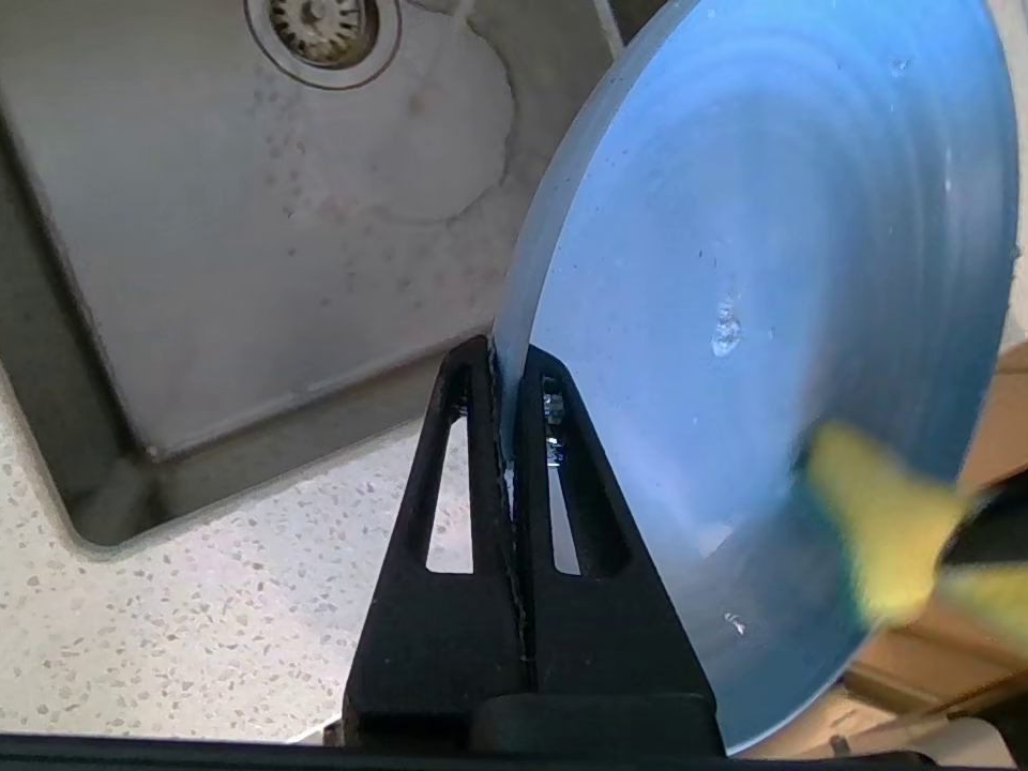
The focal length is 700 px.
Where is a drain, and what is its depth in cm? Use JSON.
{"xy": [327, 39], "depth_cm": 55.1}
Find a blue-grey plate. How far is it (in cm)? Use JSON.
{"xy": [760, 280], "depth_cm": 18.4}
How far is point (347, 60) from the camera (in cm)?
55.5
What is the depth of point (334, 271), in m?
0.531
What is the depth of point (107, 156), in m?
0.486
